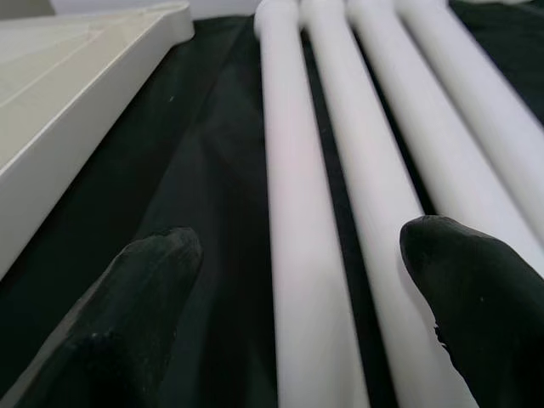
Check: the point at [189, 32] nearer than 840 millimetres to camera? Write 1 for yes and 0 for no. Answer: 1
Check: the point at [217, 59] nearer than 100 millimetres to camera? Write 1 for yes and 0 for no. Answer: 0
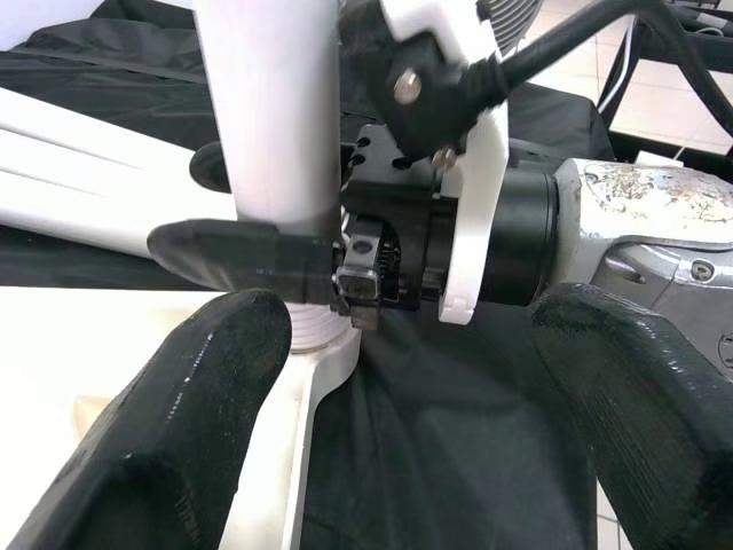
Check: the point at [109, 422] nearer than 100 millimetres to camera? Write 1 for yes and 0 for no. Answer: 1
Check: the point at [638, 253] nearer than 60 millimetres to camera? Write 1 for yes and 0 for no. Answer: 0
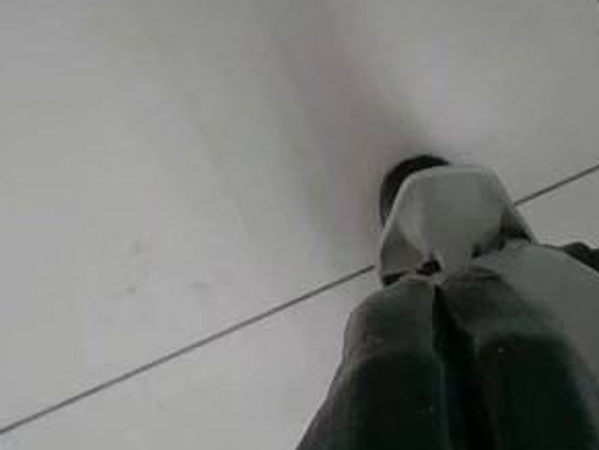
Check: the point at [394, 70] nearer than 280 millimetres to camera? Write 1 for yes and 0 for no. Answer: 0
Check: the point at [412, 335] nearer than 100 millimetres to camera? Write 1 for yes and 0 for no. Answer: 1
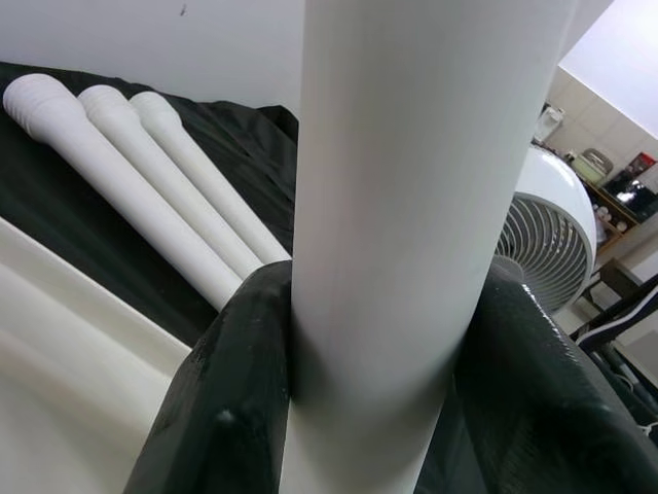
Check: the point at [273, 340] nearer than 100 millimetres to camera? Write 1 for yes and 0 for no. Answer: 1
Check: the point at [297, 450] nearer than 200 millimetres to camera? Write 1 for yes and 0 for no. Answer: 1
